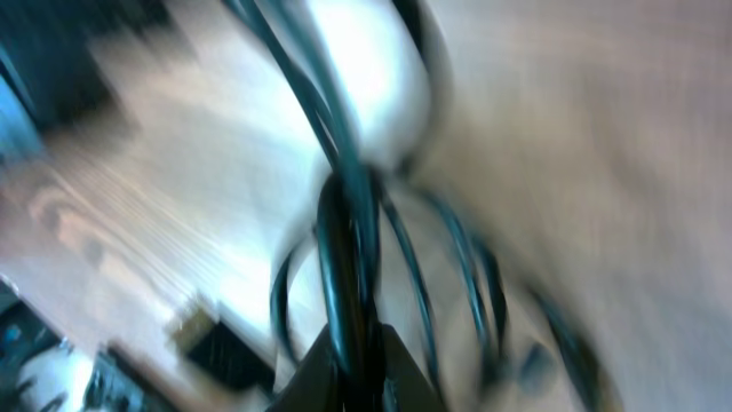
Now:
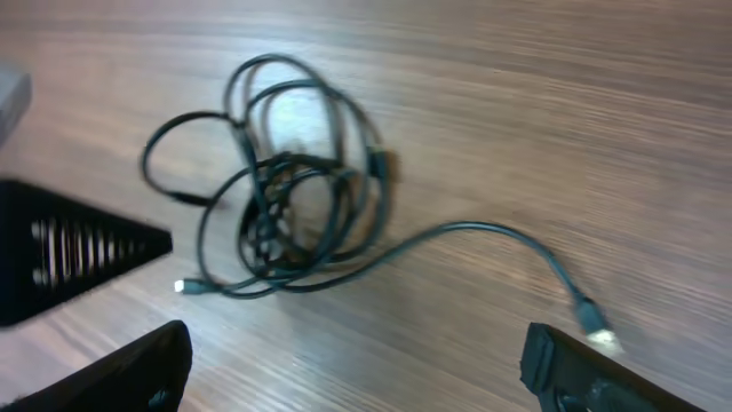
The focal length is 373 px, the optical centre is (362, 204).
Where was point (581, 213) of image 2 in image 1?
out of view
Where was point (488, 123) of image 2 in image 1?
[651, 90]
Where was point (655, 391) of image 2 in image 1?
on the gripper
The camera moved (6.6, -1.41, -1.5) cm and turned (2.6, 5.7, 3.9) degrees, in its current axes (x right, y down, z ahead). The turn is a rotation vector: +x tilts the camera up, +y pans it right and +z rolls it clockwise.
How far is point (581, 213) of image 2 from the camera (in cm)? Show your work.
Match in image 1: out of view, so can't triangulate
Estimated depth ≈ 25.8 cm
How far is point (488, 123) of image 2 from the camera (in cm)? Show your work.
Match in image 1: (651, 90)
Lens distortion: small
Corrected for the turn = (651, 90) rotated by (-2.6, -5.7, -3.9) degrees = (586, 99)
Disparity in x = 586 - 488 = 98 px
Pixels from centre = 586 - 362 = 224 px
Depth = (focal length * move right - pixels from centre * move ahead) / disparity = (373 * 6.6 - 224 * (-1.5)) / 98 = (2461.8 - (-336)) / 98 = 2797.8 / 98 = 28.5 cm
